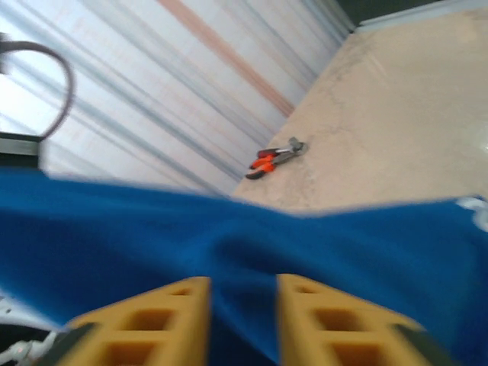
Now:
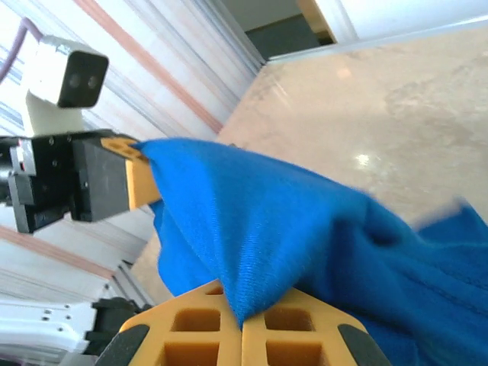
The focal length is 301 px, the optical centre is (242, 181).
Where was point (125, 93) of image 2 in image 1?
[184, 75]
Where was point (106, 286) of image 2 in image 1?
hidden
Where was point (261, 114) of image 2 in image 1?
[336, 100]
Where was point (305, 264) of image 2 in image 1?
on the gripper
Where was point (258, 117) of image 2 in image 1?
[332, 102]
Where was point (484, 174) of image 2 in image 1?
out of view
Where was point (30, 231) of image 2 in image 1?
moved
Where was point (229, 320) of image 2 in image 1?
on the gripper
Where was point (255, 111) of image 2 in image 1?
[329, 95]
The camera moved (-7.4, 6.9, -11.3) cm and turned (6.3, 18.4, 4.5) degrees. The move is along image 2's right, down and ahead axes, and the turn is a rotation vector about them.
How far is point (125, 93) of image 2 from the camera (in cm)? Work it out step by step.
Same point in image 1: (184, 75)
Lens distortion: small
Without the rotation = (184, 75) rotated by (-6.3, -18.4, -4.5) degrees = (69, 110)
Disparity in x = 69 − 125 = -56 px
Pixels from centre = 69 − 242 = -173 px
Depth = (focal length × move right − pixels from centre × move ahead) ÷ disparity = (301 × (-7.4) − (-173) × (-11.3)) ÷ (-56) = (-2227.4 − 1954.9) ÷ (-56) = -4182.3 ÷ (-56) = 74.7 cm
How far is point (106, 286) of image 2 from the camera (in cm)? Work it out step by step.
Same point in image 1: hidden, so can't triangulate
Depth by eye ≈ 81.1 cm
